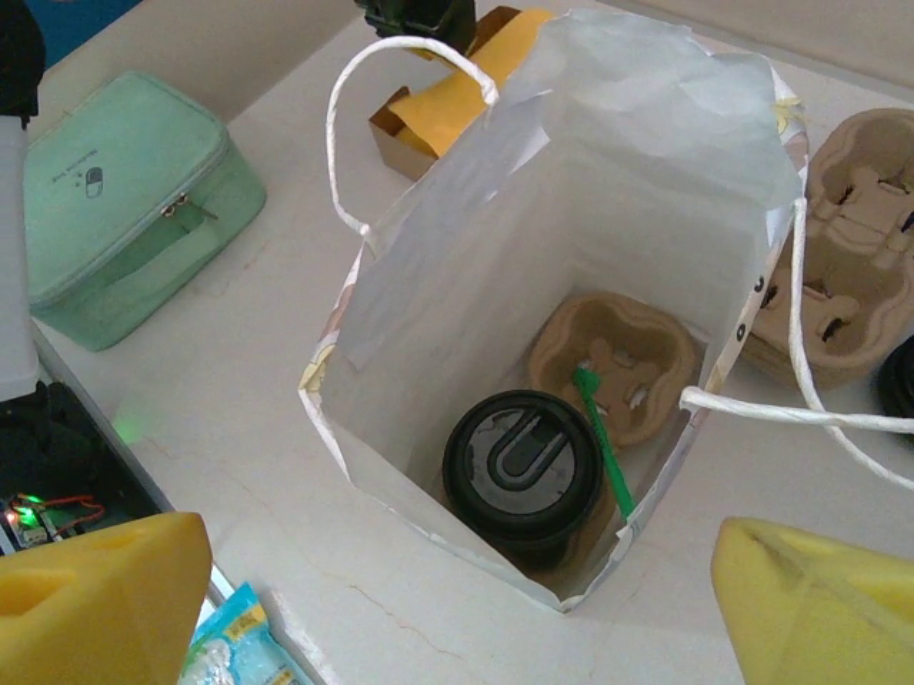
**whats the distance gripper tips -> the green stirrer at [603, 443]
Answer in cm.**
24.8 cm

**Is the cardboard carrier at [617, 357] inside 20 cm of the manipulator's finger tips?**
nope

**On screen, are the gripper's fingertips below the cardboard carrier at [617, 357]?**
yep

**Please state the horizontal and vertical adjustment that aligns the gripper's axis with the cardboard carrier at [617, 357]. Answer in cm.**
right: 12.4 cm, then down: 13.7 cm

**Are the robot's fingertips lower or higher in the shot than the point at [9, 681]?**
higher

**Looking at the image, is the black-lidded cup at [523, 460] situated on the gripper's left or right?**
right

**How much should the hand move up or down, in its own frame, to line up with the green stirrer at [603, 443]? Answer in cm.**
down: 12.6 cm

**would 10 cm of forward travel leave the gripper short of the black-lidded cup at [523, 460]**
yep

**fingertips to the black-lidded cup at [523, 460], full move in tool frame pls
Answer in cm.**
right: 3.4 cm, then down: 12.1 cm, then forward: 17.3 cm

